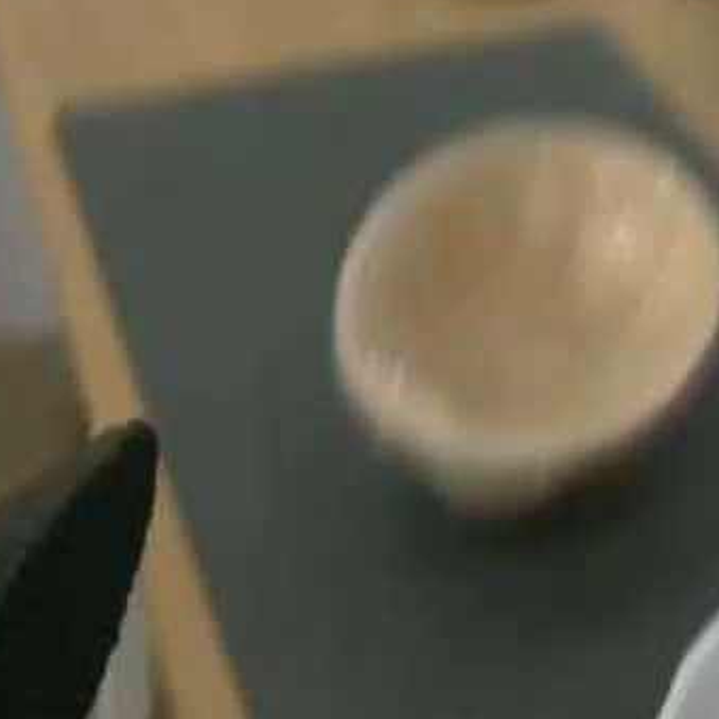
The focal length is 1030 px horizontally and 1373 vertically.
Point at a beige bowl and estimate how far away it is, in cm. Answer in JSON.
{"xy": [535, 276], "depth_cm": 53.2}
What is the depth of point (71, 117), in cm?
59.8
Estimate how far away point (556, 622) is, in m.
0.436
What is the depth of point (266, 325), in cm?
51.7
